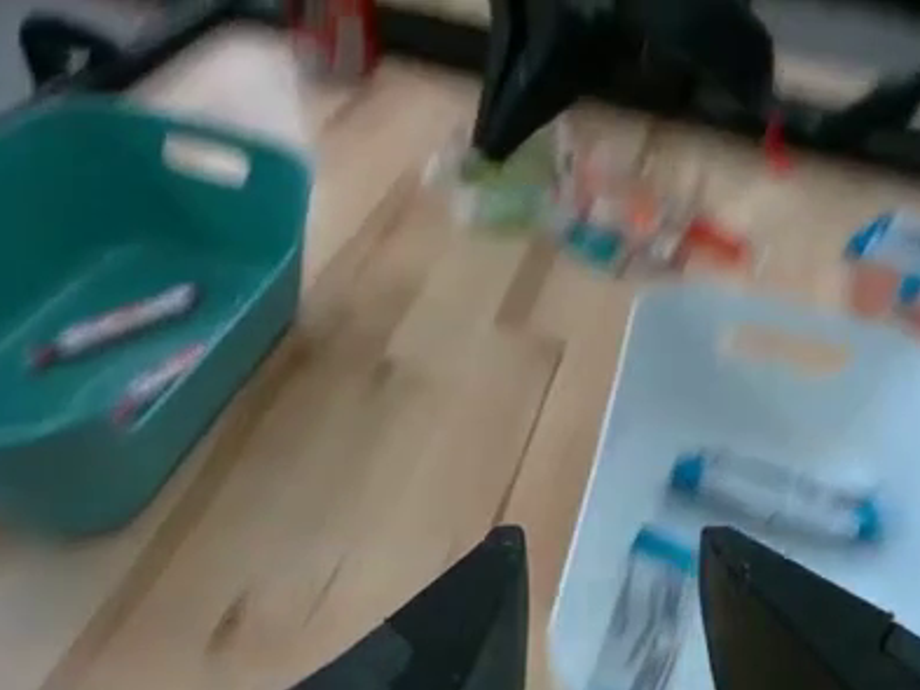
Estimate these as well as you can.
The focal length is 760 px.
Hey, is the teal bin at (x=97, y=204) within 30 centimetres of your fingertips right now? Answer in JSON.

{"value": false}

